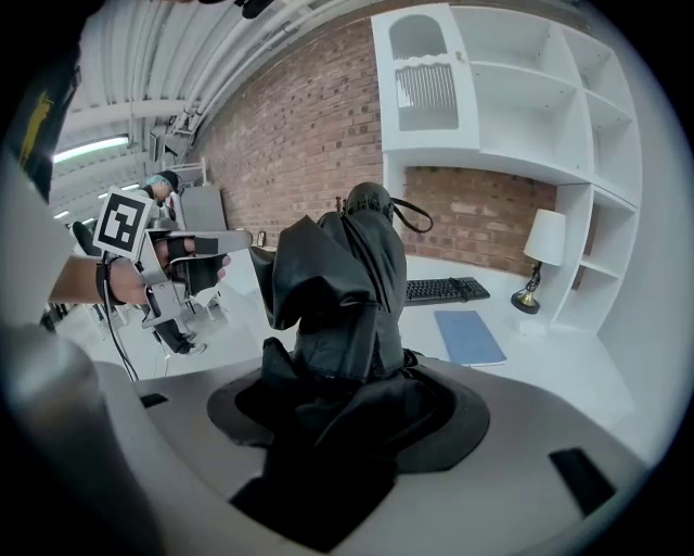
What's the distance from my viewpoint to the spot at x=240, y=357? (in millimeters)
Close to 1146 mm.
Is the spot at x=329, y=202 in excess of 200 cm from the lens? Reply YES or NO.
NO
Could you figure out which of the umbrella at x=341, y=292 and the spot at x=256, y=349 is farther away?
The spot at x=256, y=349 lies farther out.
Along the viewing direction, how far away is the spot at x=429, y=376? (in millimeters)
67 mm, roughly.
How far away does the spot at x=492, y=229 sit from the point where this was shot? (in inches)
I'd say 23.4 in.
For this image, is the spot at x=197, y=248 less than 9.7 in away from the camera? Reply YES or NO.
YES
